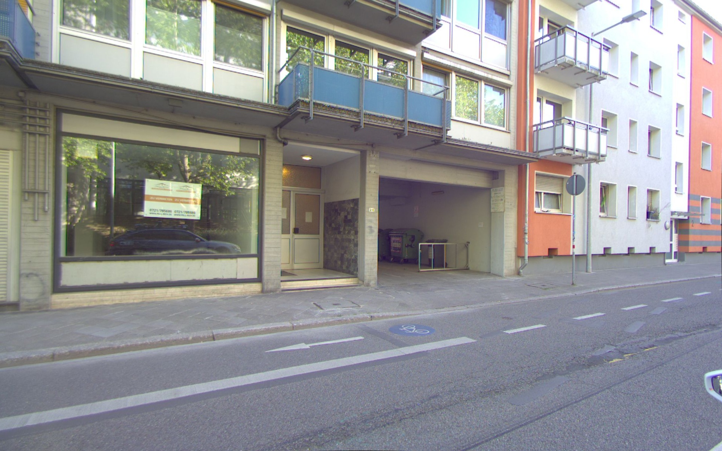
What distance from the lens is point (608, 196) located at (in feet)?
50.4

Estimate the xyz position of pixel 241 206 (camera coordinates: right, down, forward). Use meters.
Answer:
(-3.10, -0.53, 9.39)

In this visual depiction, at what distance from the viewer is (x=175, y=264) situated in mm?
7372

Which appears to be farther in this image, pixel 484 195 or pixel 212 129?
pixel 484 195

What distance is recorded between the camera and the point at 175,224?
19.8 m

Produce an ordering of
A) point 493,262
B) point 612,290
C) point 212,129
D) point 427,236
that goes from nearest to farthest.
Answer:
point 212,129, point 612,290, point 493,262, point 427,236

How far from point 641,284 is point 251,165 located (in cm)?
1165

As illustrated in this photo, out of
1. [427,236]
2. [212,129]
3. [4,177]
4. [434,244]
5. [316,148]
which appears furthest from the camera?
[427,236]

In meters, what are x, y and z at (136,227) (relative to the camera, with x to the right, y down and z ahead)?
(-11.60, -0.02, 18.89)

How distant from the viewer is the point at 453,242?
551 inches

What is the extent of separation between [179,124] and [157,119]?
376 millimetres

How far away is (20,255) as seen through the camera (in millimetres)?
6137

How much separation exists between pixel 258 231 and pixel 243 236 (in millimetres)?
1190

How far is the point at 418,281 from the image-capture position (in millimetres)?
10022

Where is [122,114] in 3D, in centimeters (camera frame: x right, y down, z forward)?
(-451, -205, 693)

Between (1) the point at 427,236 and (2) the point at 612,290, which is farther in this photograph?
(1) the point at 427,236

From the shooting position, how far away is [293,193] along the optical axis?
11.1 m

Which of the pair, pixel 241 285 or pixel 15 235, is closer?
pixel 15 235

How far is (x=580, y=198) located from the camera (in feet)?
46.1

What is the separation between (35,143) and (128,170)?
8214mm

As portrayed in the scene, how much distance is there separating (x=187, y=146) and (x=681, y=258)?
23181 millimetres

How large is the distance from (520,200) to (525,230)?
97cm

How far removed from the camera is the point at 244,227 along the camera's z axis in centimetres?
908
